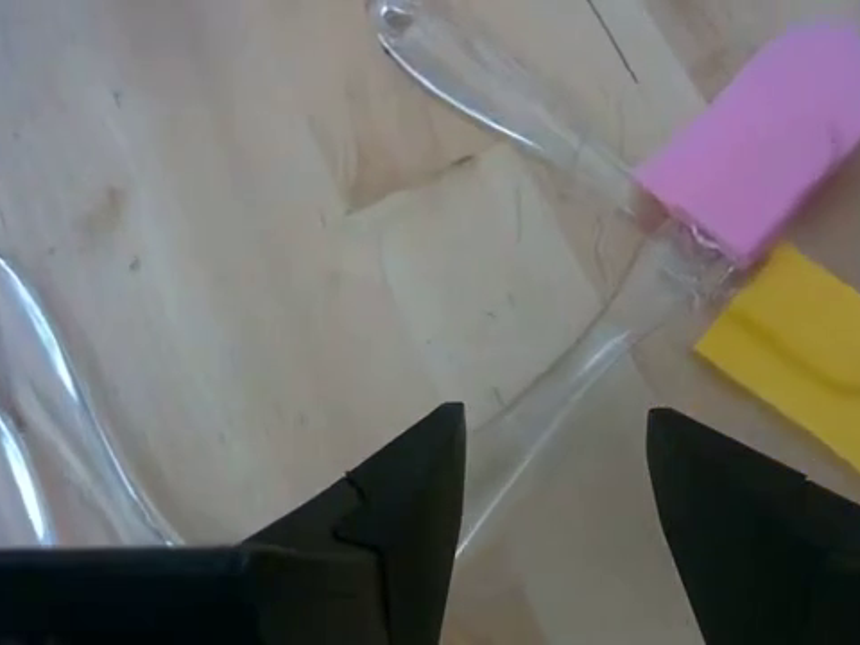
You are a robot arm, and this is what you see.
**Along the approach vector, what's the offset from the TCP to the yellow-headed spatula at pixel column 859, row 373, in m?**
approx. 0.014 meters

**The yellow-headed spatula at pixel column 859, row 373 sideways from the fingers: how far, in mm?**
right by 64 millimeters

